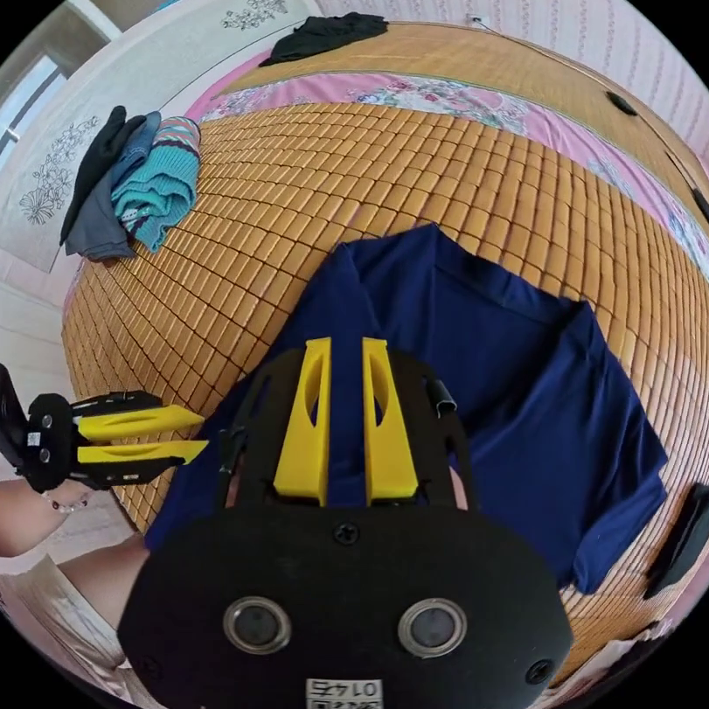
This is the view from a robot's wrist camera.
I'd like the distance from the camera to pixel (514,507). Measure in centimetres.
The camera is 16.6 centimetres from pixel (514,507).
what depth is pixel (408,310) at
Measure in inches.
The camera is 8.4 inches from pixel (408,310).
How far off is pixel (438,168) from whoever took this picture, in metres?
Somewhere near 0.243 metres.
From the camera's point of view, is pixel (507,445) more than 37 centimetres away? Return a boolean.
False
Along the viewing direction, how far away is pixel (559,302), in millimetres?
The camera is 183 millimetres from pixel (559,302).
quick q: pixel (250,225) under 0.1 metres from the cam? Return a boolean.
False
